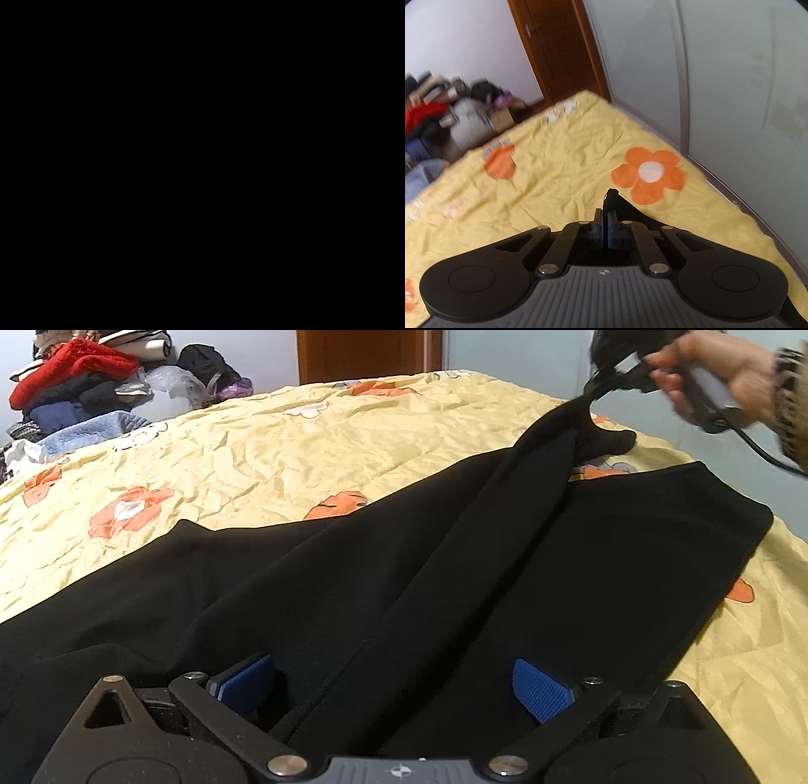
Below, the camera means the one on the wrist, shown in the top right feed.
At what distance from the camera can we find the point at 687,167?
23.7cm

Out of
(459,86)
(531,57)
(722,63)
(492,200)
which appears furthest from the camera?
(531,57)

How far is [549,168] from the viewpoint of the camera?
1.012 ft

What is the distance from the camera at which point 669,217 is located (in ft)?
0.634

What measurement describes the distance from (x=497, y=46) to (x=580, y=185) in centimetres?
221.7

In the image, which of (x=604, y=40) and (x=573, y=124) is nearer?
(x=573, y=124)

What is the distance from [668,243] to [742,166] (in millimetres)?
540

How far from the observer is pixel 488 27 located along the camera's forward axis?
4.398ft

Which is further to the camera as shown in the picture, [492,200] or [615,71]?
[615,71]

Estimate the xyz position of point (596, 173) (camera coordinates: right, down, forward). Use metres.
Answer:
(-0.010, 0.006, 0.270)

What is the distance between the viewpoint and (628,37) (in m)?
0.674

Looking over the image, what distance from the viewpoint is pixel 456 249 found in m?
0.238

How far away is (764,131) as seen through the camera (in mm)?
326

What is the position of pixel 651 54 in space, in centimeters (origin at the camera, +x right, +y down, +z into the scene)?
(17.9, -43.8, 61.2)

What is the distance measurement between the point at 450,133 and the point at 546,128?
5.161 feet

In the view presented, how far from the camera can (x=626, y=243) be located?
9.1cm

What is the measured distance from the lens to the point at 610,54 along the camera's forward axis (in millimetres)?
947

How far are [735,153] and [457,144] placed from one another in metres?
1.939

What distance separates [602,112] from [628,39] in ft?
1.797

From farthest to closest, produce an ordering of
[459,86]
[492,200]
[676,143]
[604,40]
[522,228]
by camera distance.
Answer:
[459,86]
[604,40]
[676,143]
[492,200]
[522,228]

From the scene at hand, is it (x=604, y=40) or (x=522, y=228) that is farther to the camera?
(x=604, y=40)

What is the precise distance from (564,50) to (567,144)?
208.8 cm

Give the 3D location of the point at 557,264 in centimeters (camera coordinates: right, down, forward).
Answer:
(-1.6, 3.2, 5.8)
